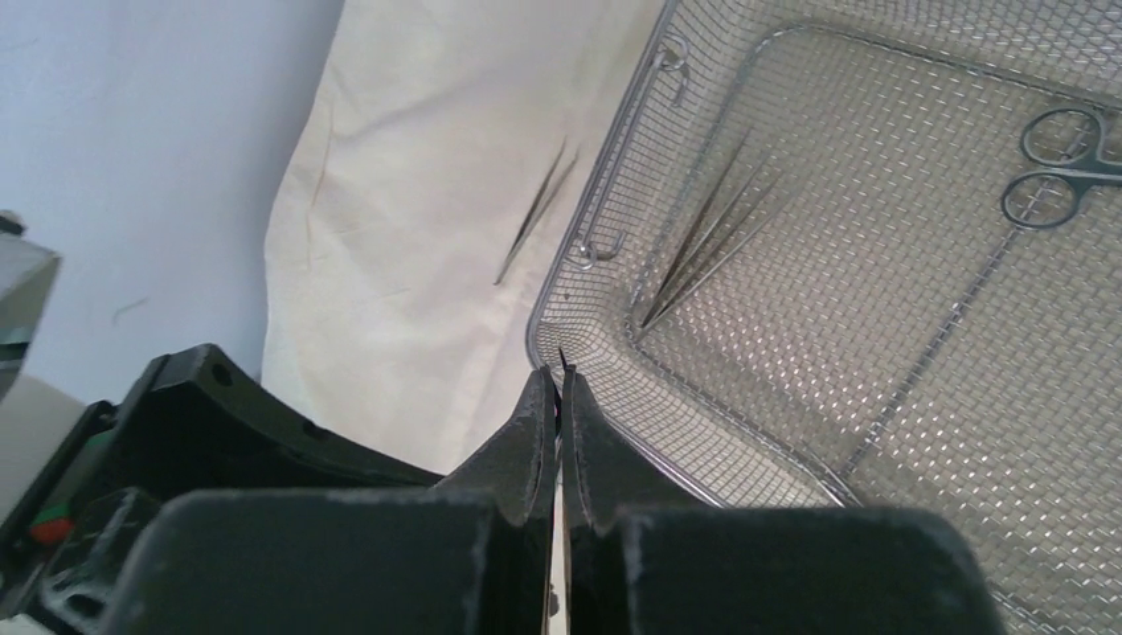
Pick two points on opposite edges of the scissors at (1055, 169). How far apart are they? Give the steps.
Physical span ~ 4.1 cm
Opposite edges: (1026, 125), (1079, 205)
Span in the image = sqrt((1079 - 1026)**2 + (205 - 125)**2) = 96 px
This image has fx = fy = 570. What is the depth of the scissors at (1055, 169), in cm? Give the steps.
Depth = focal length * physical span / span in the image = 570 * 4.1 / 96 = 24.3 cm
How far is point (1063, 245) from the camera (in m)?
0.247
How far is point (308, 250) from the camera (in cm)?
54.1
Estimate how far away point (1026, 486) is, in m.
0.257
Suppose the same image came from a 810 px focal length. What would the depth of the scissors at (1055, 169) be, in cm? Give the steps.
Depth = focal length * physical span / span in the image = 810 * 4.1 / 96 = 34.6 cm
